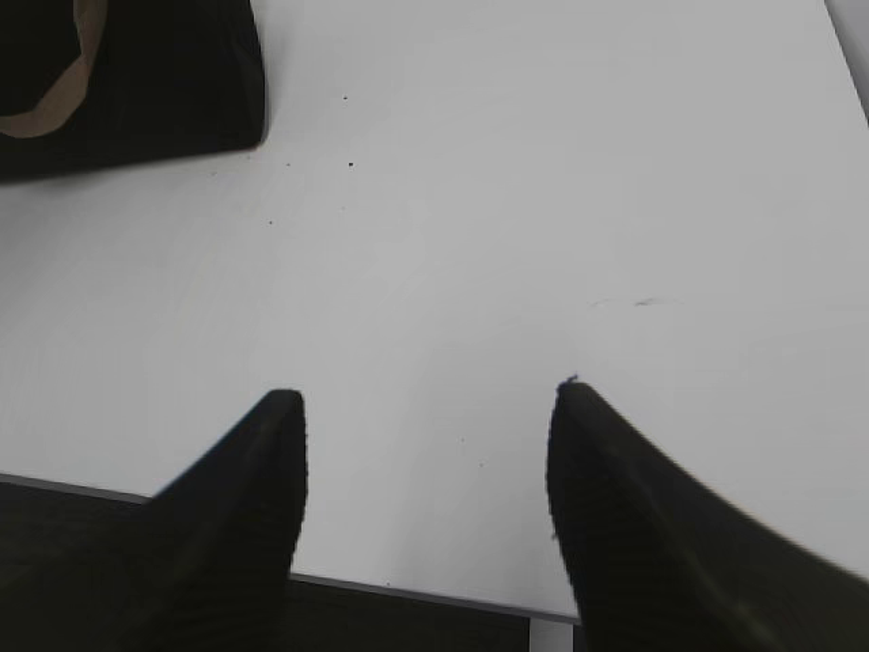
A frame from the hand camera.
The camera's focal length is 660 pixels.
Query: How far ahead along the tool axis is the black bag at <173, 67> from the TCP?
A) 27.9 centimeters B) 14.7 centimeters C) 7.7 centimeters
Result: A) 27.9 centimeters
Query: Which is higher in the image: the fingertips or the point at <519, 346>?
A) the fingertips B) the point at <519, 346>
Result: B) the point at <519, 346>
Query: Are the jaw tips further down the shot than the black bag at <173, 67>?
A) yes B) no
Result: A) yes
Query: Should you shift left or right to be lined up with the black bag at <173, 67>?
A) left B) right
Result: A) left
